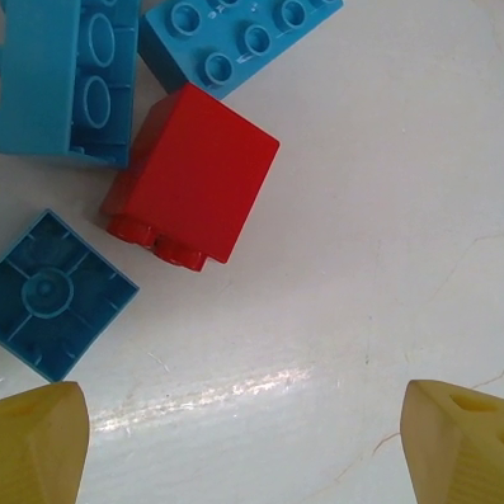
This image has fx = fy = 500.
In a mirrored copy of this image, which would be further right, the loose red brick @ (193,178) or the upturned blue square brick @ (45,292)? the upturned blue square brick
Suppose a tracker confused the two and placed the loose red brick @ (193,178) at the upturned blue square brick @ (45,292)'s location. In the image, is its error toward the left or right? left
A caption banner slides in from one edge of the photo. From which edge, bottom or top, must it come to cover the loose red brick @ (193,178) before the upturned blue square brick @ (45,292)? top
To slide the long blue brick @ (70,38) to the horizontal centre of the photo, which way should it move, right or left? right
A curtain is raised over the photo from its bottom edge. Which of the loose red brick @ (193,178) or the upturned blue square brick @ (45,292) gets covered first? the upturned blue square brick
